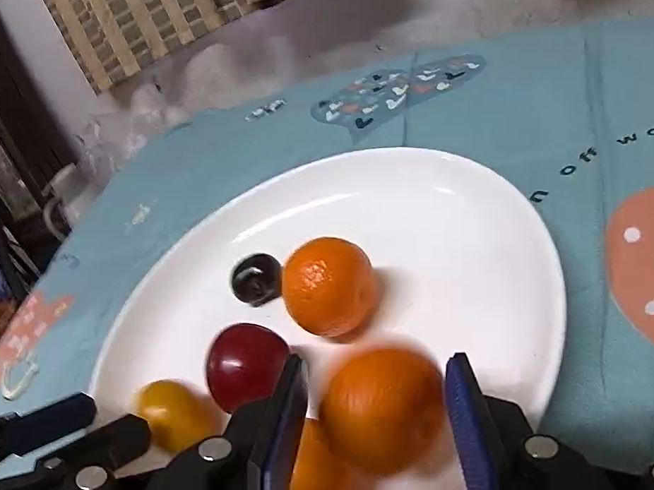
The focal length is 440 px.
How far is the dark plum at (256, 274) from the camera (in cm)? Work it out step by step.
Physical span ≈ 3.0 cm
Edges: (256, 253), (256, 306)
Span in pixels = 306 − 253 = 53 px
Depth = focal length × physical span / span in pixels = 440 × 3.0 / 53 = 24.9 cm
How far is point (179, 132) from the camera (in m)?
0.596
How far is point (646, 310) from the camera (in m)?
0.157
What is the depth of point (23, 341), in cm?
33.8
